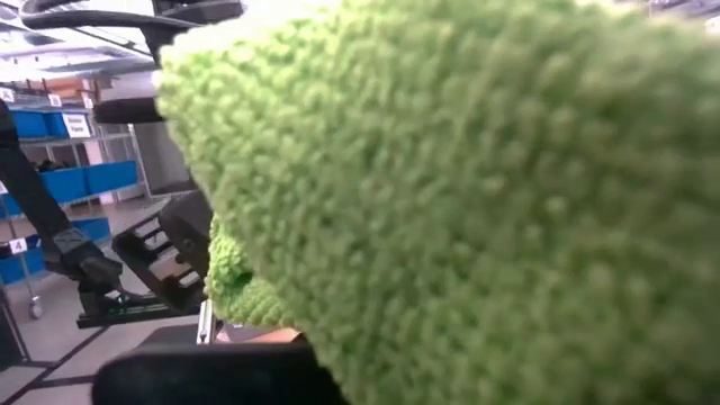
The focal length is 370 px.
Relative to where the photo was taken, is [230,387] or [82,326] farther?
[82,326]

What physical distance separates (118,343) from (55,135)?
2.10 metres

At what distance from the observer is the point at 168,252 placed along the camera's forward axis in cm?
19.0

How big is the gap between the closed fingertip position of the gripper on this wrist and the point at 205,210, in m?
0.12

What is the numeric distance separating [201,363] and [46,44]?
4591mm

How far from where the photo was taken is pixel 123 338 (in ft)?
7.56

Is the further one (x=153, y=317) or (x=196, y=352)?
(x=153, y=317)

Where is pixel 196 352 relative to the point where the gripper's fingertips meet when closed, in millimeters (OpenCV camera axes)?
(-26, -4, -75)

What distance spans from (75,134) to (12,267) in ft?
4.11

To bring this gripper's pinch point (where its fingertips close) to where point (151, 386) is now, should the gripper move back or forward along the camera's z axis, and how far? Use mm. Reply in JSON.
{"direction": "back", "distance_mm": 73}

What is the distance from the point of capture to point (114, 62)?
142.90 inches

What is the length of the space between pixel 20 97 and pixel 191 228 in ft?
14.01

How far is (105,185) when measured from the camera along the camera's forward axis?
137.96 inches

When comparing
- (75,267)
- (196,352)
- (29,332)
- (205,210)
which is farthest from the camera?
(29,332)

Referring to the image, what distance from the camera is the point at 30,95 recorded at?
10.614ft

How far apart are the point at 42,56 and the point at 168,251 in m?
4.40

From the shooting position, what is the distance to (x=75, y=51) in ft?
11.26

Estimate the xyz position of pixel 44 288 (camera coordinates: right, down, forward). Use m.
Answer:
(-2.895, 0.765, 3.302)

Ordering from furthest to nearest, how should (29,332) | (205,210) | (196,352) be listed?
(29,332) > (205,210) > (196,352)

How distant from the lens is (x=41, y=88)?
10.855ft

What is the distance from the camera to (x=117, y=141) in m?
3.78

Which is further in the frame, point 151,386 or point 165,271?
point 165,271

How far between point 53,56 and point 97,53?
0.35m

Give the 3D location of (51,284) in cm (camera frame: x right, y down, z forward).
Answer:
(-291.6, 74.5, 339.8)

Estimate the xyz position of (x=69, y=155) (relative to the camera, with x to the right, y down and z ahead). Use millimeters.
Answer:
(-2726, -459, 3373)

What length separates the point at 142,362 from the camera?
0.04m
